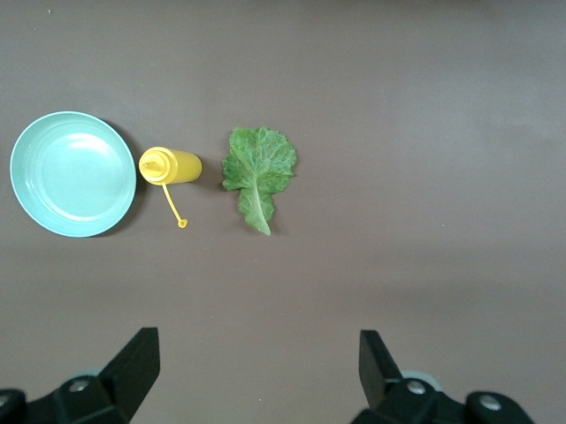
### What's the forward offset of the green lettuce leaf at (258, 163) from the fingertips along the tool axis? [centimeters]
39.2 centimeters

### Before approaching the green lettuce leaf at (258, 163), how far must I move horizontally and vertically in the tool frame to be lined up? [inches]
left 1.1 inches; up 3.7 inches

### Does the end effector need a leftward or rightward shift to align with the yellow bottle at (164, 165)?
left

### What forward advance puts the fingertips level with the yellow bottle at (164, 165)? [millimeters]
261 millimeters

